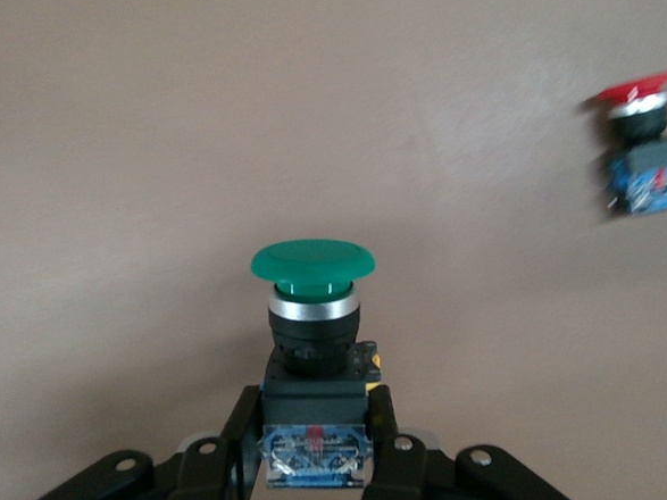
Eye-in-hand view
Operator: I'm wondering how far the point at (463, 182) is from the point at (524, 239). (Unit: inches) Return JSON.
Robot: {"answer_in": 2.2}
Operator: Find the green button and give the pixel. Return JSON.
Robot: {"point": [313, 303]}
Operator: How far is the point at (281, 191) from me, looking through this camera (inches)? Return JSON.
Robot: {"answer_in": 11.9}
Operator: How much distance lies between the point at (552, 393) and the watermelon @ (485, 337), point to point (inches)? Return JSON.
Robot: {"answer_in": null}
